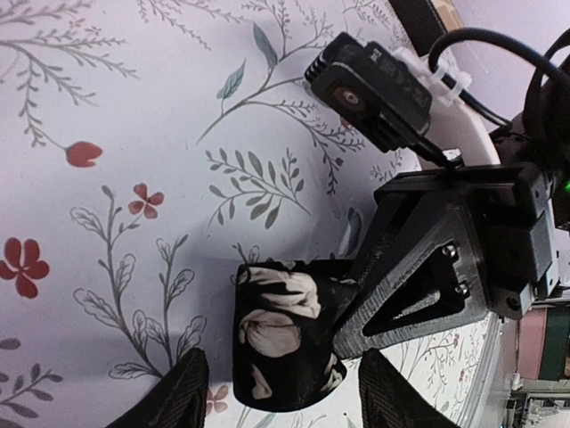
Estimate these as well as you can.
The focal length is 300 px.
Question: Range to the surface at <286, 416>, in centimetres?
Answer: 11.5 centimetres

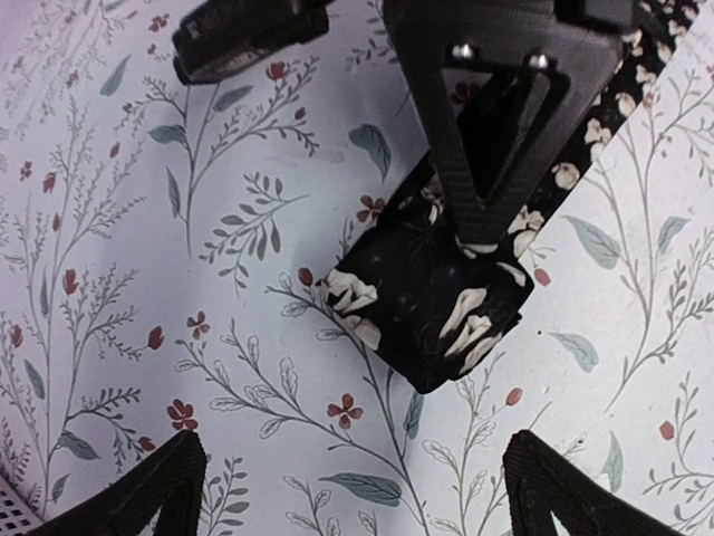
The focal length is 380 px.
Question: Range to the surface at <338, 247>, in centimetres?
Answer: 15.6 centimetres

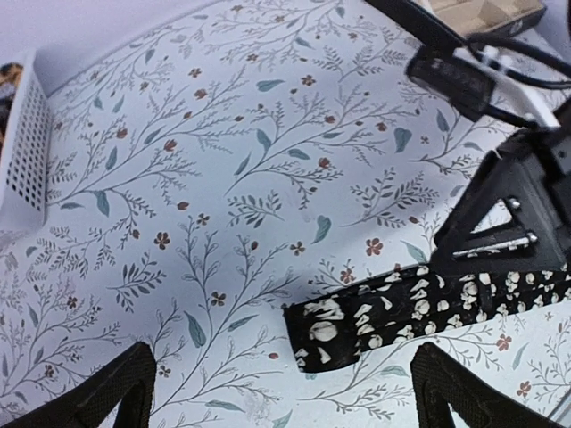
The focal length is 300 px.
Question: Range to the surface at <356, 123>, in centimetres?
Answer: 30.6 centimetres

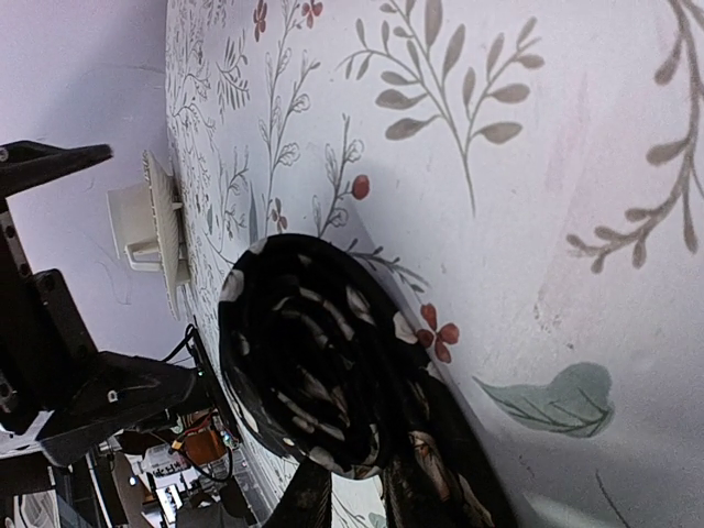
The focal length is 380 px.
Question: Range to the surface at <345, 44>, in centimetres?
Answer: 8.1 centimetres

